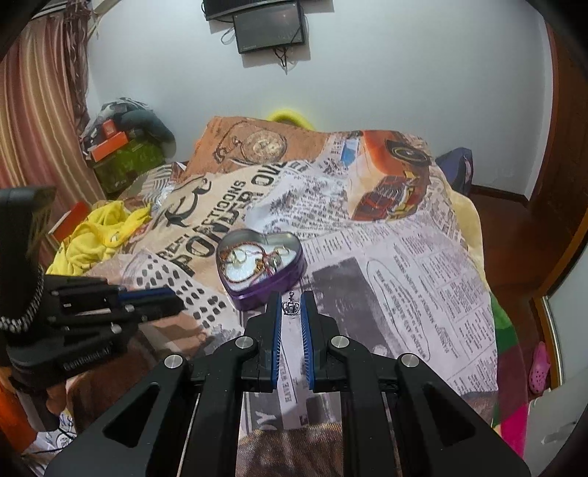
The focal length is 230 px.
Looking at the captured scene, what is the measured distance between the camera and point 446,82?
0.842 metres

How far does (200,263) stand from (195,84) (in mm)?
1515

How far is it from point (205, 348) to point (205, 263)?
0.383 feet

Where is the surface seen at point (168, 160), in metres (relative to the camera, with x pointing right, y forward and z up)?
(-0.997, 1.638, 0.692)

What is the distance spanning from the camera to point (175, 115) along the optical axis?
4.447 feet

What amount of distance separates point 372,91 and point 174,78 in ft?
4.349

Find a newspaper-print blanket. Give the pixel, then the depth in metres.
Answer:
(404, 264), 0.238 metres

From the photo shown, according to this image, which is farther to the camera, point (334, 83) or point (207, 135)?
point (334, 83)

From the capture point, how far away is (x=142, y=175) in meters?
1.041

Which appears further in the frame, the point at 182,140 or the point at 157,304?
the point at 182,140

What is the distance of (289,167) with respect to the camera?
0.413 m

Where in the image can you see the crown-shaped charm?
(290, 307)

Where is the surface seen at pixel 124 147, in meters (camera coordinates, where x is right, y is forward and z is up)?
(-1.117, 1.163, 0.654)

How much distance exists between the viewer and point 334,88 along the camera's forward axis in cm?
109.2

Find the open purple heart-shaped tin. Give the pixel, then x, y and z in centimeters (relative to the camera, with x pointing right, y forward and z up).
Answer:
(259,268), at (-2.9, 24.5, -2.8)

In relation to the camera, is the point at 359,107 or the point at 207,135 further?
the point at 359,107

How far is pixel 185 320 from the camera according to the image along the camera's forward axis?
210 mm

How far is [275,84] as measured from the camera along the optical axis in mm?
1139

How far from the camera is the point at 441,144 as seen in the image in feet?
3.737

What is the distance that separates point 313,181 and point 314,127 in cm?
112.1
